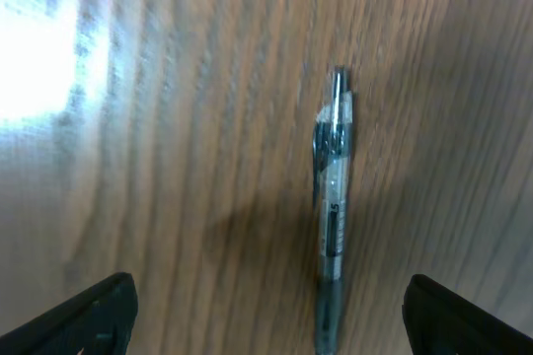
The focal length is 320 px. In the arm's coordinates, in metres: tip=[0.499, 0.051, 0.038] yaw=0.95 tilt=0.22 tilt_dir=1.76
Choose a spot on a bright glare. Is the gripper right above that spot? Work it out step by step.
Bright glare: at (12, 48)
Spot straight below the gripper: (249, 225)
Gap right in the picture ≈ -0.081 m
Gap up in the picture ≈ 0.070 m
Picture right, in the arm's axes = (cos(yaw), sin(yaw)) = (cos(0.95), sin(0.95)) = (0.582, 0.813)
Picture up, in the arm's axes = (-sin(yaw), cos(yaw)) = (-0.813, 0.582)
Move = gap right × picture right + gap up × picture up = -0.081 × (0.582, 0.813) + 0.070 × (-0.813, 0.582) = (-0.104, -0.025) m
Target = tip + move = (0.499, 0.051) + (-0.104, -0.025) = (0.395, 0.026) m
Distance to move = √((-0.104)² + (-0.025)²) = 0.107 m
Lined up (within 0.02 m)? 0.107 ≥ 0.02, so no
